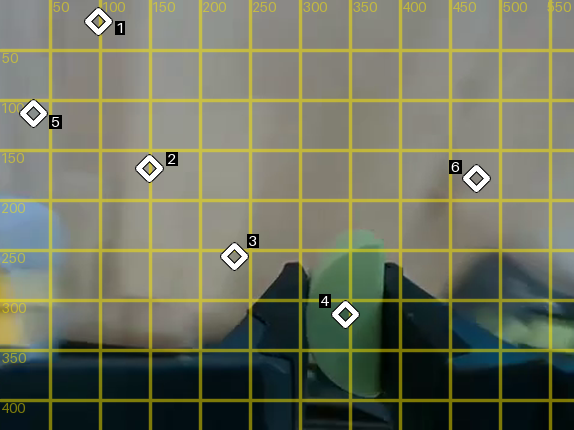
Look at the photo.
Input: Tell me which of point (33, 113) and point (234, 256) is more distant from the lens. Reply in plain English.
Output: Point (234, 256) lies farther out.
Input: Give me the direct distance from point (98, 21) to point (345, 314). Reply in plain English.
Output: Around 254 mm, point to point.
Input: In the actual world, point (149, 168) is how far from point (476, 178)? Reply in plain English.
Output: Around 259 mm.
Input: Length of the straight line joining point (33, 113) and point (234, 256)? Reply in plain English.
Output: Looks like 173 mm.
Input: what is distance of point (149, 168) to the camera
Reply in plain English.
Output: Somewhere near 287 mm.
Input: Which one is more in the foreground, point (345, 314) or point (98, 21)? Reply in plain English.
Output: Point (345, 314) is nearer.
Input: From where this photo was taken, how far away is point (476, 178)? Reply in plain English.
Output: About 315 mm.
